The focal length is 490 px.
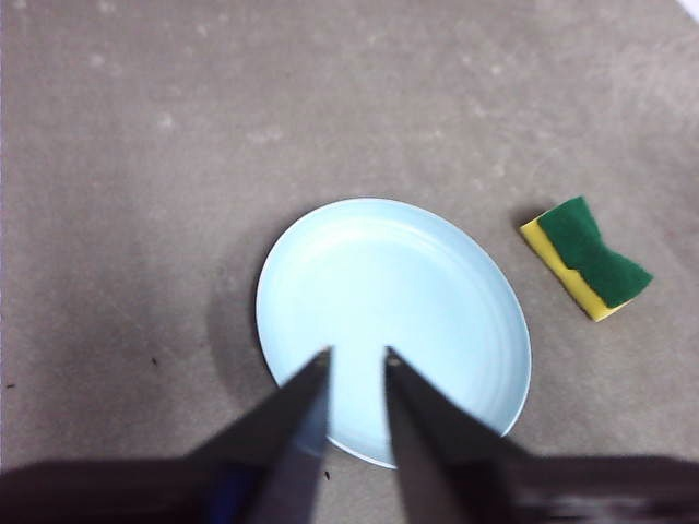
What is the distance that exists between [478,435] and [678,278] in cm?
51.1

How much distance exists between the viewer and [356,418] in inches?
12.44

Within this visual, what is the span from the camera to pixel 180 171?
373 millimetres

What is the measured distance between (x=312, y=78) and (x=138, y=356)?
0.31m

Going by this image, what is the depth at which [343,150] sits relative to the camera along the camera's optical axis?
1.446ft

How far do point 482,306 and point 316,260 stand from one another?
0.13m

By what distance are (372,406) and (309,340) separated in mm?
60

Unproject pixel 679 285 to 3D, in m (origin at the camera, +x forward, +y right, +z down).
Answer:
(0.493, 0.318, 0.022)

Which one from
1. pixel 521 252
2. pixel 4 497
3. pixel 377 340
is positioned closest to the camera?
pixel 4 497

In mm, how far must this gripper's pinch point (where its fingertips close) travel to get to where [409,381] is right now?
28

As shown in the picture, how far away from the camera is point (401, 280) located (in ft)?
1.25

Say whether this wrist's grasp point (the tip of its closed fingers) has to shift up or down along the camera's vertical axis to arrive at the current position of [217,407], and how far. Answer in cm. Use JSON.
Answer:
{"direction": "down", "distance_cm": 5.9}

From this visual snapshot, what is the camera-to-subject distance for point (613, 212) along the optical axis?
1.706 ft

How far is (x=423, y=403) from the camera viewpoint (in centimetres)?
9.7

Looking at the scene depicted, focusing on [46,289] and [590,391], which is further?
[590,391]

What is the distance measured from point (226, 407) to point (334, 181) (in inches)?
8.09

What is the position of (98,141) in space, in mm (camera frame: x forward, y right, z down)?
(364, -189, -89)

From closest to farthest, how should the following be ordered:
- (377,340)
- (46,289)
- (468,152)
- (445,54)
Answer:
(46,289), (377,340), (468,152), (445,54)

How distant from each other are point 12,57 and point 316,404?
41.8cm

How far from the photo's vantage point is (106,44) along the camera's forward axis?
16.33 inches

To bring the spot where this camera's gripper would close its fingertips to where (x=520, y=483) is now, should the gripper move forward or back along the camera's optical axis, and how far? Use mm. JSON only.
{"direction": "back", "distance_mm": 79}

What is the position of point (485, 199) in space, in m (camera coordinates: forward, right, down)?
(0.469, 0.121, -0.060)

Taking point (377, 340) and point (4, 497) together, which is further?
point (377, 340)

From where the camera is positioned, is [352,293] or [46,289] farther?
[352,293]

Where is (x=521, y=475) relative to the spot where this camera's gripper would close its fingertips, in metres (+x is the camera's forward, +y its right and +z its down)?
(-0.078, 0.018, -0.004)

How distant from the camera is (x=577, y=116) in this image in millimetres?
593

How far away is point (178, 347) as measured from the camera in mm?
305
